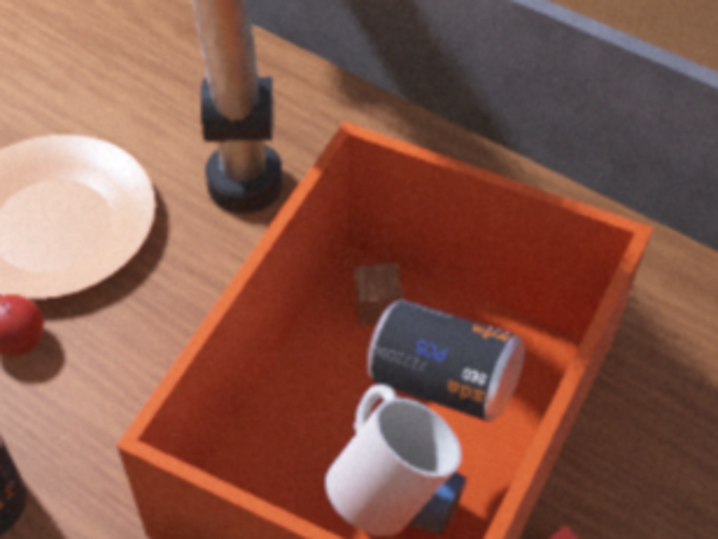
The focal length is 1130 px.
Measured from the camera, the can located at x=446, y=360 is 91.2 centimetres away.
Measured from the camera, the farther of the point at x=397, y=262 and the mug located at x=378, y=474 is the point at x=397, y=262.
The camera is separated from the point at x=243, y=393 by 108.5 centimetres.
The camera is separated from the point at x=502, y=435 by 108.4 centimetres.
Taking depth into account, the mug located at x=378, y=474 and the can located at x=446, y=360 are 10.7 centimetres apart.
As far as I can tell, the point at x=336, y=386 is 111.5 centimetres from the camera.
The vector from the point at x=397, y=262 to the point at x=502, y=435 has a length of 22.6 centimetres.
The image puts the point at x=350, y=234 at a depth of 120.8 centimetres.
